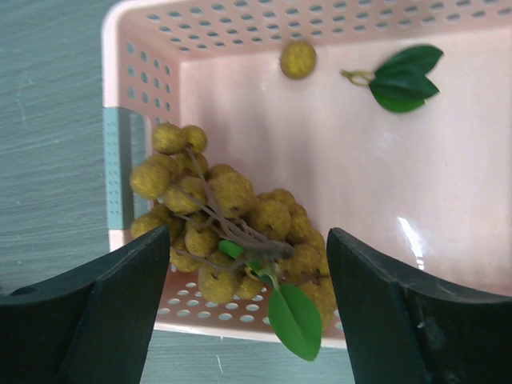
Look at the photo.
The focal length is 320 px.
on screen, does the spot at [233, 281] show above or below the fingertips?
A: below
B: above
A: below
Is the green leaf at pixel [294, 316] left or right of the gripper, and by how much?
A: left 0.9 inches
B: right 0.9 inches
B: right 0.9 inches
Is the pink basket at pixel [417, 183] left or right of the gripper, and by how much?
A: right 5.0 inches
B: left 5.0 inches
A: right 5.0 inches
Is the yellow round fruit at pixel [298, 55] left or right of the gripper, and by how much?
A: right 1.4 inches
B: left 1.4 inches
A: right 1.4 inches
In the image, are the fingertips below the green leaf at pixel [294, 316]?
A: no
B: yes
A: no
